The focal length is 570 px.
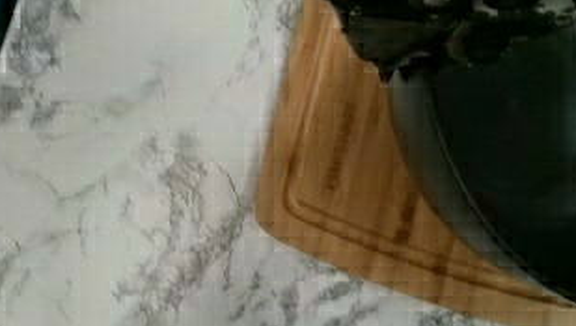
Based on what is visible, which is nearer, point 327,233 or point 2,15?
point 327,233

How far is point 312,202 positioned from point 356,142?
0.040m

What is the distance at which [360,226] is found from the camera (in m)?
0.299

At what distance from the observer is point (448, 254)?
0.289m

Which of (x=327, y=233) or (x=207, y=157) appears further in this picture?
(x=207, y=157)

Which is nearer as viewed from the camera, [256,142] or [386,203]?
[386,203]

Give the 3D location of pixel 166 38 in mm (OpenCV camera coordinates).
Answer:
(-75, -77, 360)

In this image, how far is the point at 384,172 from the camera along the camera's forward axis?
0.989ft

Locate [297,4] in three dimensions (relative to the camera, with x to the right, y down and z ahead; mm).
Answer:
(6, -95, 345)

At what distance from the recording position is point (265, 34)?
347mm

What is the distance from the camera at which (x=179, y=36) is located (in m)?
0.359

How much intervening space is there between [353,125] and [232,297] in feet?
0.387

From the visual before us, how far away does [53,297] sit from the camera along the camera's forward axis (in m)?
0.346

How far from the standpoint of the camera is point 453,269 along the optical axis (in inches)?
11.32

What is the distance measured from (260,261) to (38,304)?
13.8cm

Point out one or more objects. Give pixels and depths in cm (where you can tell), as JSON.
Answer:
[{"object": "board", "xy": [340, 177], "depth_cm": 30.5}, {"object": "bowl", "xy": [554, 157]}]

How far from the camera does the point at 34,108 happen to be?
369mm

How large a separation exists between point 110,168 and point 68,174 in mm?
28
